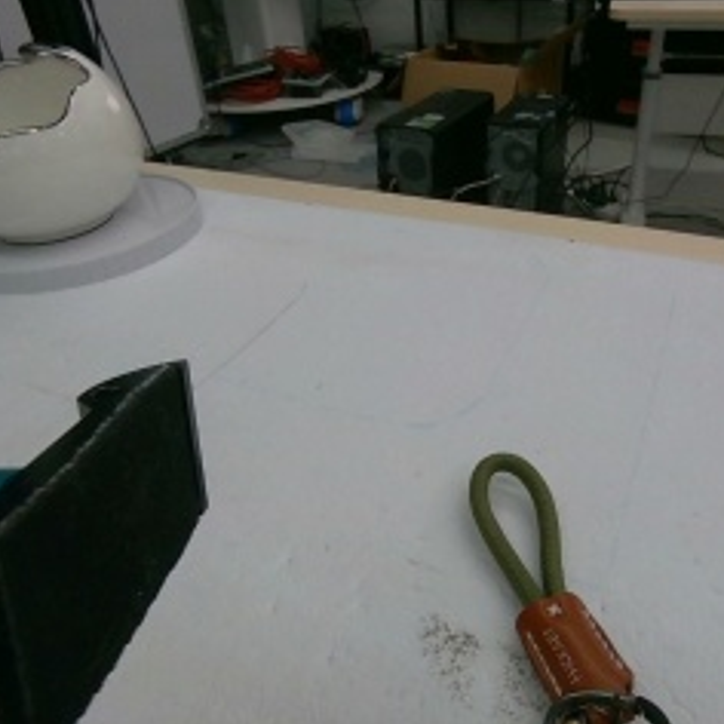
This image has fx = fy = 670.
Question: Please state which is smaller in reality, the egg-shaped white bowl at pixel (x=23, y=154) or the orange tag.
Answer: orange tag

Question: From the camera's view, to reach the egg-shaped white bowl at pixel (x=23, y=154), which way must the orange tag travel horizontally?
Answer: left

Question: For the orange tag to reach the egg-shaped white bowl at pixel (x=23, y=154), which depth direction relative to the camera is needed: farther or closer?
Answer: farther

Question: On screen, relative to the orange tag, is the egg-shaped white bowl at pixel (x=23, y=154) up or down?
Answer: up

